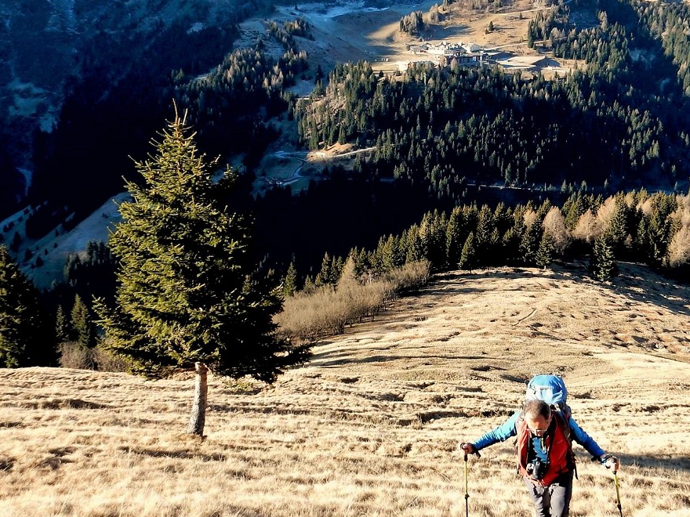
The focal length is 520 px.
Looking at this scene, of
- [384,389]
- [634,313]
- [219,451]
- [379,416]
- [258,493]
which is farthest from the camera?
[634,313]

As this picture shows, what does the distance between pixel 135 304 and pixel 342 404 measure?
12953mm

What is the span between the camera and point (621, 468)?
57.2 ft

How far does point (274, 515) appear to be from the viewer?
37.5 ft

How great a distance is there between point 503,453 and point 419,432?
4.12 metres

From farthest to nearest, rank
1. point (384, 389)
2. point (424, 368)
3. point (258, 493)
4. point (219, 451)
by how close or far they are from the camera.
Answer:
point (424, 368)
point (384, 389)
point (219, 451)
point (258, 493)

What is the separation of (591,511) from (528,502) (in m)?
1.47

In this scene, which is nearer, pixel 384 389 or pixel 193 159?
pixel 193 159

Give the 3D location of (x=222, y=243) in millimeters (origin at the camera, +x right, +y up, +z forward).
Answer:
(-4217, 595, 18849)

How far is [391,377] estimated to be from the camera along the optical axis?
132ft

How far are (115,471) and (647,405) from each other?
92.9 ft

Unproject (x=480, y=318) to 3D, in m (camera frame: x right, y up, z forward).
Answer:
(15.27, -6.61, 58.11)

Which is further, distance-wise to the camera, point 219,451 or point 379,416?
point 379,416

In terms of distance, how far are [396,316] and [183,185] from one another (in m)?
48.3

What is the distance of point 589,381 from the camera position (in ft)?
129

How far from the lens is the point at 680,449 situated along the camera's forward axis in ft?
65.7

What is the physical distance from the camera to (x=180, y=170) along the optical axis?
1927 centimetres

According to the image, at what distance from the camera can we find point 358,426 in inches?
946

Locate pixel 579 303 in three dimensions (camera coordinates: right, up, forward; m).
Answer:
(29.16, -5.55, 62.98)

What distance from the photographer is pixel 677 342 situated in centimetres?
5520

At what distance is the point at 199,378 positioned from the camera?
66.2 ft

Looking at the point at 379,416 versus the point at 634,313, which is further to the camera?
the point at 634,313

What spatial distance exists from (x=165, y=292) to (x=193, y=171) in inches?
170
